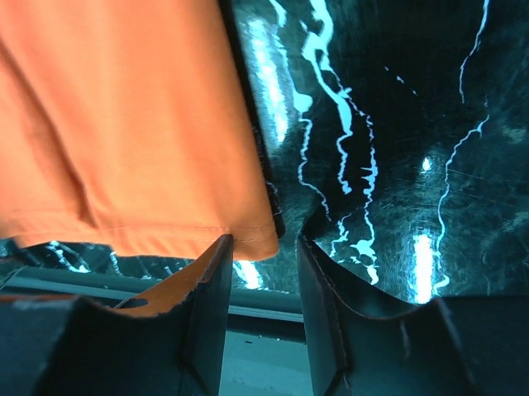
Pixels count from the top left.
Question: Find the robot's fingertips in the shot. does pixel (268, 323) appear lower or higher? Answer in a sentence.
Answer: Pixel (268, 323) is lower in the shot.

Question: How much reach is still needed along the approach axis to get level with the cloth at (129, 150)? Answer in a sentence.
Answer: The gripper's remaining advance to be level with the cloth is 3.0 cm.

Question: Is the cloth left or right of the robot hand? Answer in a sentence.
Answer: With the gripper as reference, the cloth sits to the left.

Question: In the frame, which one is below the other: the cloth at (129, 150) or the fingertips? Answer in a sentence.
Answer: In the frame, the fingertips are below the cloth at (129, 150).

